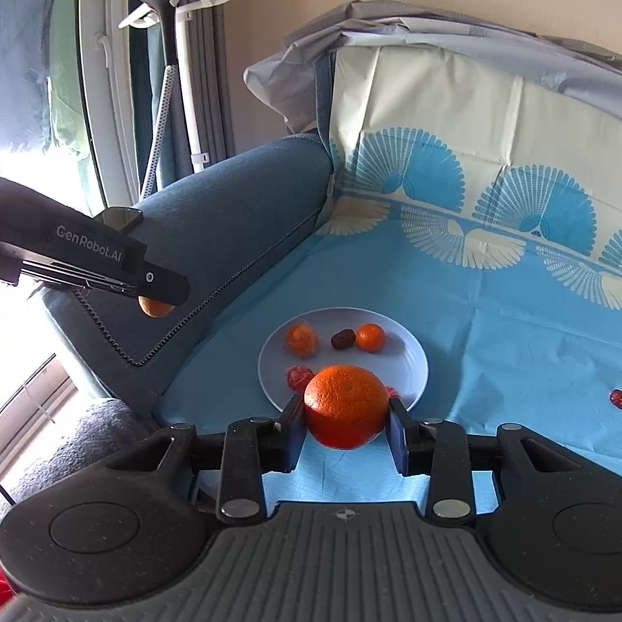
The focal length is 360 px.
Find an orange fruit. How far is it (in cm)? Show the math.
Location: (346, 400)
Edges: (346, 365), (346, 449)
Apparent span = 449 − 365 = 84 px
True span ≈ 3.1 cm
Depth = focal length × true span ÷ apparent span = 360 × 3.1 ÷ 84 = 13.3 cm
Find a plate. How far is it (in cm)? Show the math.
Location: (399, 363)
Edges: (258, 358), (425, 357)
Apparent span = √((425 − 258)² + (358 − 357)²) = 167 px
True span ≈ 19.6 cm
Depth = focal length × true span ÷ apparent span = 360 × 19.6 ÷ 167 = 42.3 cm
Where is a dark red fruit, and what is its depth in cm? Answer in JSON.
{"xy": [619, 400], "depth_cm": 36.1}
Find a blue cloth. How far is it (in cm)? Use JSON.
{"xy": [518, 348], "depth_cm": 45.7}
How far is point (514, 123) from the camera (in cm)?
56.6
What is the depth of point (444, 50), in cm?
54.4
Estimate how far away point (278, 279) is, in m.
0.56
